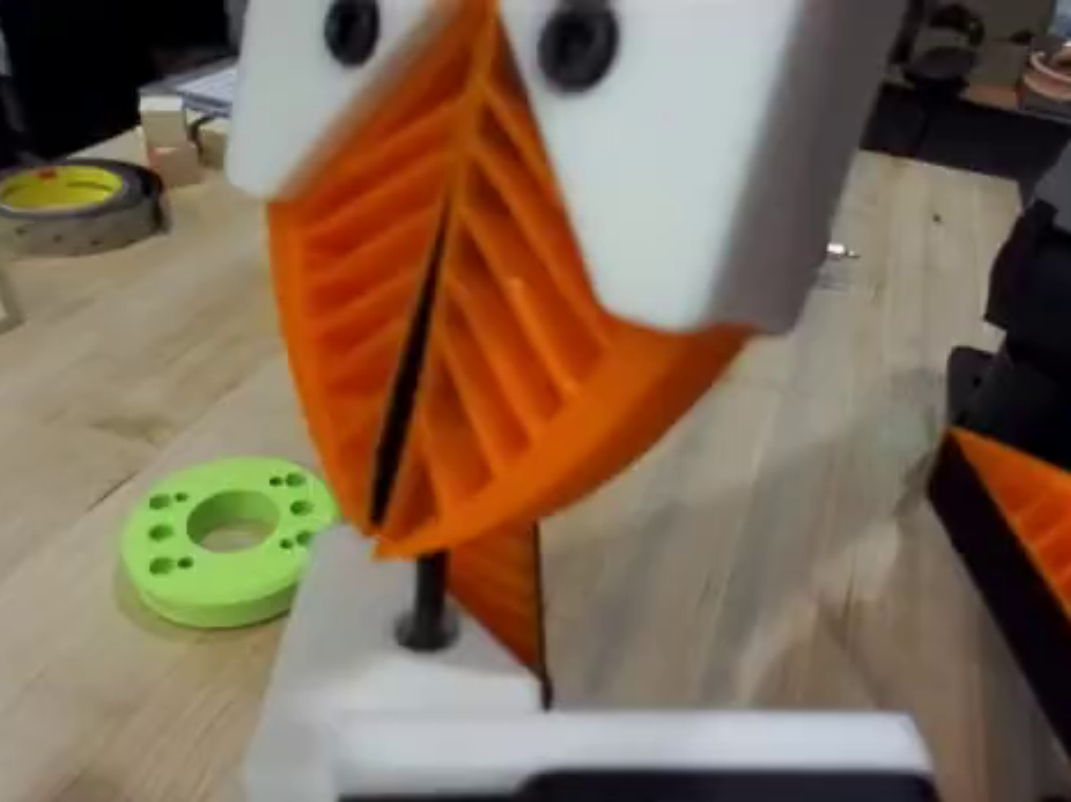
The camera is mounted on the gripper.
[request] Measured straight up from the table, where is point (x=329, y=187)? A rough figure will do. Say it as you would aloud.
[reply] twenty-three centimetres
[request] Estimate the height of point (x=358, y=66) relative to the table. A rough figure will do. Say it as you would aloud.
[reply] twenty-five centimetres
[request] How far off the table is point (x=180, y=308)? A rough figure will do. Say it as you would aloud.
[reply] zero centimetres
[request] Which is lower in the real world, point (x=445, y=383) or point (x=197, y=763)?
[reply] point (x=197, y=763)
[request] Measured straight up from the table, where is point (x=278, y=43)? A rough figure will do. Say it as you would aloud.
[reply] twenty-five centimetres
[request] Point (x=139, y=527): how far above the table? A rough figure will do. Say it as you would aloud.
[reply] two centimetres
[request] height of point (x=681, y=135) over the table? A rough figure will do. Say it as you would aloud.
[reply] twenty-six centimetres
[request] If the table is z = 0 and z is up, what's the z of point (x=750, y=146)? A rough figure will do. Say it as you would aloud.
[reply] twenty-six centimetres
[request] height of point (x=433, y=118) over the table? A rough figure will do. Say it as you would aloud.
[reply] twenty-five centimetres
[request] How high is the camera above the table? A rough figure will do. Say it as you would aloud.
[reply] twenty-eight centimetres
